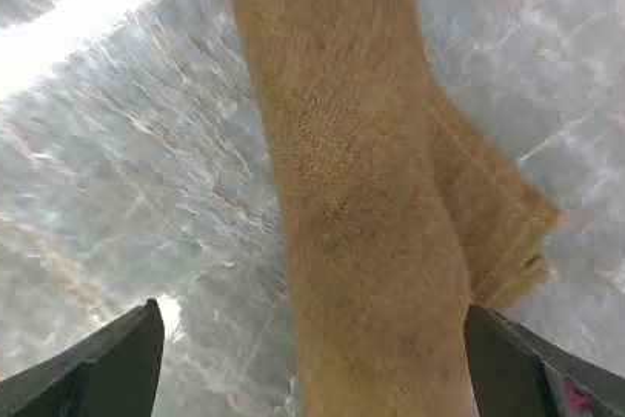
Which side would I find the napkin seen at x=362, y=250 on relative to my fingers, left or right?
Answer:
Easy: right.
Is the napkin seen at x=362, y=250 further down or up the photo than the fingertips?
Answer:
The napkin seen at x=362, y=250 is further up in the photo.
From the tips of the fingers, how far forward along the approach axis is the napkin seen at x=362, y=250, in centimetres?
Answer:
That'd be 3.8 centimetres.
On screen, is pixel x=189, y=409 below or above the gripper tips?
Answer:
In the camera image, pixel x=189, y=409 is below the gripper tips.
